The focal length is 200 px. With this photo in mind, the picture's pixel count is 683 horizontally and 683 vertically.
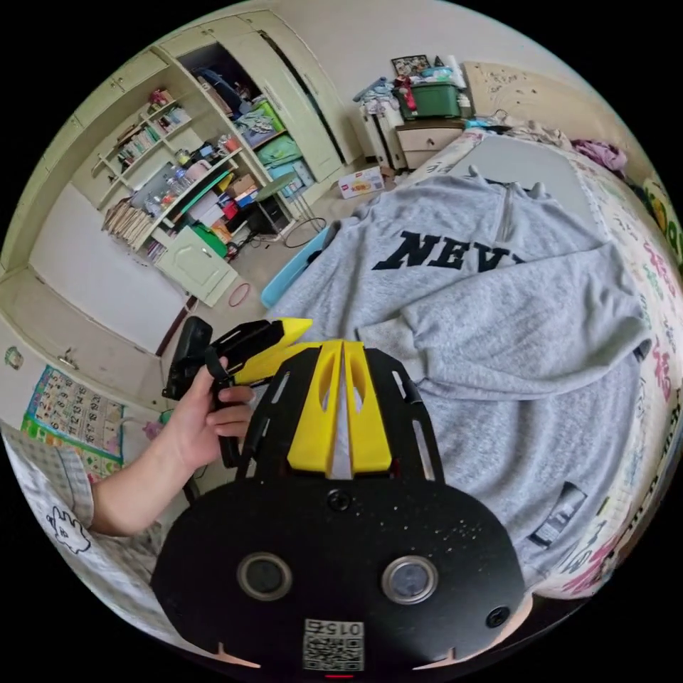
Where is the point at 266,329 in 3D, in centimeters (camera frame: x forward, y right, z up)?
(18.3, -7.4, 1.8)

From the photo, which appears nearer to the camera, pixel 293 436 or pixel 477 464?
pixel 293 436

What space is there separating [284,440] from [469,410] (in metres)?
0.175

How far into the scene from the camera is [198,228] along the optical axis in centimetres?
155.3

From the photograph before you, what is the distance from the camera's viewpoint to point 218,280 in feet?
6.097

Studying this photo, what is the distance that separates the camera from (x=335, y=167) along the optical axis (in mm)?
1910

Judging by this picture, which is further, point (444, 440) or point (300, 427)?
point (444, 440)

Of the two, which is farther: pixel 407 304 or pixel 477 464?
pixel 407 304

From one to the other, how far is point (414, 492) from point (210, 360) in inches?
7.23

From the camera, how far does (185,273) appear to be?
1.541m

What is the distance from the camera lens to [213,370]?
160 millimetres

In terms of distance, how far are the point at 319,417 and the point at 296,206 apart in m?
2.528

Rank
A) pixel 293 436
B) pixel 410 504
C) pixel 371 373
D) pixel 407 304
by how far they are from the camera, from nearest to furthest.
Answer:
pixel 410 504 → pixel 293 436 → pixel 371 373 → pixel 407 304

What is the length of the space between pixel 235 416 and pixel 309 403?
0.475 ft

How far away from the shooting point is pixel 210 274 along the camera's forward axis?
1755 millimetres

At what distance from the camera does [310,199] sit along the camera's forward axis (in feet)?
6.545

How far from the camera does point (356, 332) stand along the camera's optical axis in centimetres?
24.9

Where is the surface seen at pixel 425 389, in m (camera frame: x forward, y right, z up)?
(0.190, 0.082, -0.041)

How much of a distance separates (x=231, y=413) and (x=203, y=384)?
0.129ft

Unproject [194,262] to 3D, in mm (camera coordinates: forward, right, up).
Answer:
(1554, -1461, 839)

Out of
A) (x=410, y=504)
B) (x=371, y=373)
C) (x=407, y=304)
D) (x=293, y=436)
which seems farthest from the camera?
(x=407, y=304)

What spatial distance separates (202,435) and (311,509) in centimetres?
20.0

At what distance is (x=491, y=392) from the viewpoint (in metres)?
0.164
